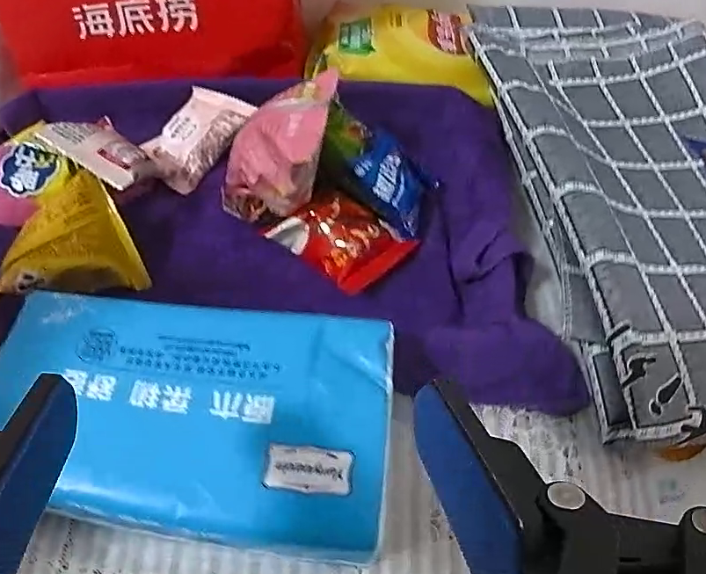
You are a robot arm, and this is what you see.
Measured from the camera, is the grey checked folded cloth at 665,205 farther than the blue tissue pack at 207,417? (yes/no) yes
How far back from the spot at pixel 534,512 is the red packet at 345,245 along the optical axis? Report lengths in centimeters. roughly 19.3 centimeters
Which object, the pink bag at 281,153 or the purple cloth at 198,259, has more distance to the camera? the purple cloth
